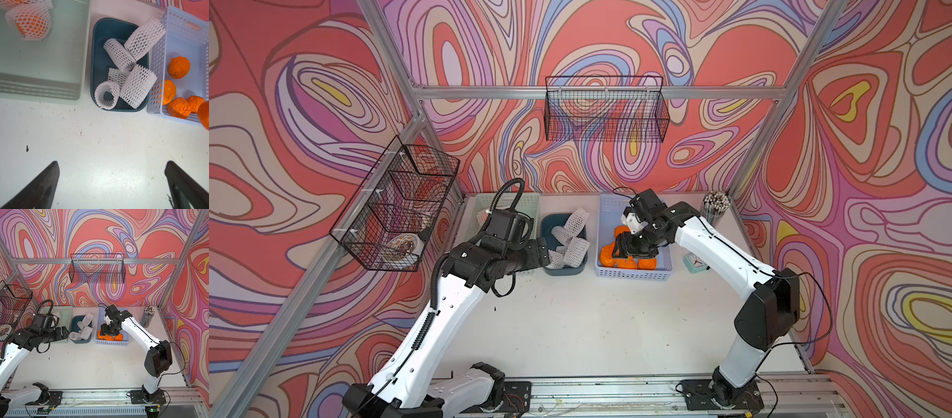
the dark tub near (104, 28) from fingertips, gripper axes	left: 2.4 centimeters; up: 11.0 centimeters; forward: 33.9 centimeters
